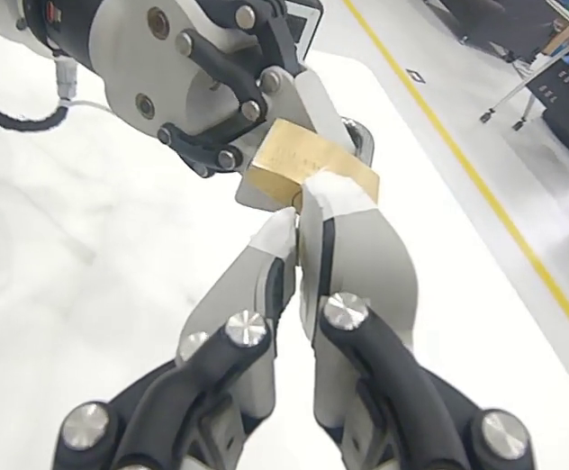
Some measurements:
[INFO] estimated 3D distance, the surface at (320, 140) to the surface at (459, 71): 3576 mm
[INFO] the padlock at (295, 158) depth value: 155 mm
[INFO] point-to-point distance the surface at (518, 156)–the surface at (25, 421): 3044 mm
